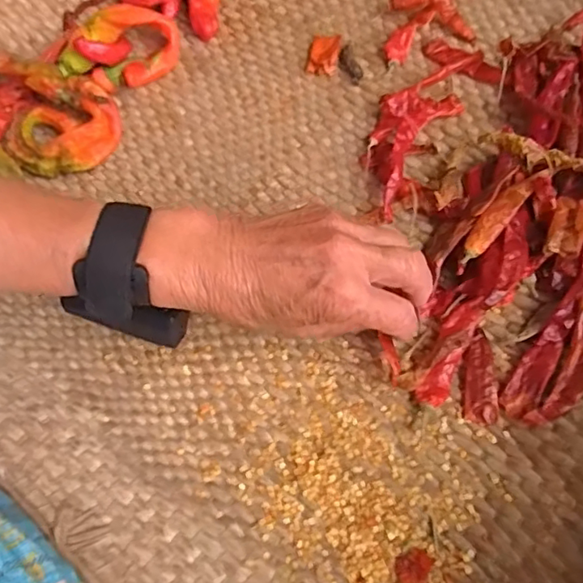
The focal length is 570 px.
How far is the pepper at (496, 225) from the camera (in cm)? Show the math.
Endpoints: (533, 176), (462, 263)
Real span ~ 6.9 cm
Span in the image = sqrt((533 - 462)**2 + (263 - 176)**2) = 112 px
Distance from the camera = focal length * real span / span in the image = 570 * 6.9 / 112 = 35.1 cm
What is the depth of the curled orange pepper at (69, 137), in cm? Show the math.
Endpoints: (4, 148), (121, 125)
Real span ~ 8.9 cm
Span in the image = sqrt((121 - 4)**2 + (148 - 125)**2) = 119 px
Distance from the camera = focal length * real span / span in the image = 570 * 8.9 / 119 = 42.6 cm
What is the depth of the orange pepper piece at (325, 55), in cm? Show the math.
Endpoints: (323, 35), (323, 74)
Real span ~ 3.1 cm
Span in the image = 74 - 35 = 39 px
Distance from the camera = focal length * real span / span in the image = 570 * 3.1 / 39 = 45.3 cm
